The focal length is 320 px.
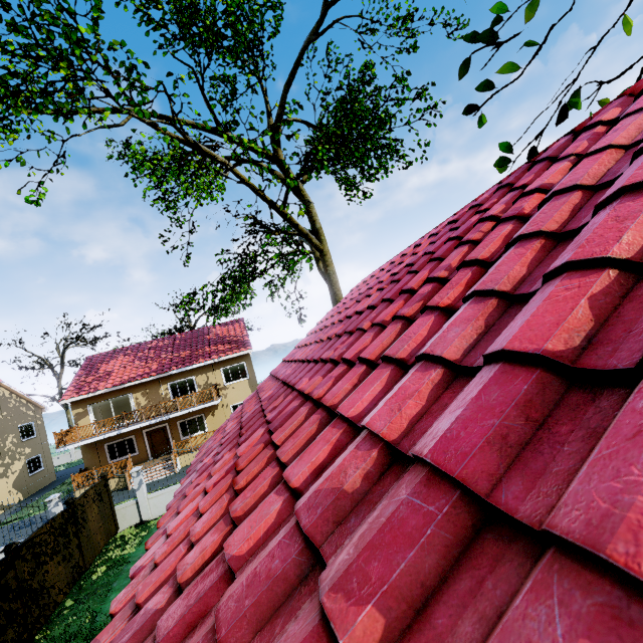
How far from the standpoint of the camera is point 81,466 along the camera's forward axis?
33.5 metres

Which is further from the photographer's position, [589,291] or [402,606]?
[589,291]

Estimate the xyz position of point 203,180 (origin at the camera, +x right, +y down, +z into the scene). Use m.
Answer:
(-6.51, -7.79, 17.73)

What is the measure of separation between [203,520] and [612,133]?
4158mm

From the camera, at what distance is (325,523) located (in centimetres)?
133

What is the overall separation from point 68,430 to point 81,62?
20077 mm

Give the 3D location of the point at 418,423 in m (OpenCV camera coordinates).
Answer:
(0.43, 0.45, 1.43)

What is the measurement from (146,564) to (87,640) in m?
8.42

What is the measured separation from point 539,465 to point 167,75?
44.7 feet

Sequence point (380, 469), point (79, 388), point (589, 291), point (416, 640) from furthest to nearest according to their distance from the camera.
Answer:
1. point (79, 388)
2. point (380, 469)
3. point (589, 291)
4. point (416, 640)

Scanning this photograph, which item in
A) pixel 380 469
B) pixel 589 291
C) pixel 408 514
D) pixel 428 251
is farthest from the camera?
pixel 428 251

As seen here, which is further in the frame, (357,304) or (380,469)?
(357,304)

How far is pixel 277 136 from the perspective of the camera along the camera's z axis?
37.3ft

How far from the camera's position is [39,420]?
30438 millimetres

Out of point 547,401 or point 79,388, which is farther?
point 79,388

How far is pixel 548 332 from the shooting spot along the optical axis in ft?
3.59

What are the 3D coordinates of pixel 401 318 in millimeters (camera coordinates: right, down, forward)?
(679, -21, 2734)

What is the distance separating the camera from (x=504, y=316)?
1586 mm

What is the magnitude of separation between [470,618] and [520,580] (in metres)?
0.14

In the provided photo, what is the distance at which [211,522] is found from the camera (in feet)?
8.57

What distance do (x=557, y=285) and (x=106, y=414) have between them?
32.7 metres

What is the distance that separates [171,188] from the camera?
1081 inches

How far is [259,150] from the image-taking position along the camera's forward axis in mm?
11617
